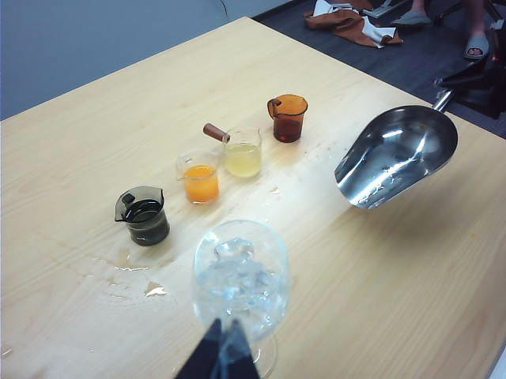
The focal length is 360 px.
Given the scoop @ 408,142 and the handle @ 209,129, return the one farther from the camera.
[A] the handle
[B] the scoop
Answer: A
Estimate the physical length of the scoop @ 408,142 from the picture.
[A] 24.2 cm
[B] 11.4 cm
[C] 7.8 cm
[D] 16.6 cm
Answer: D
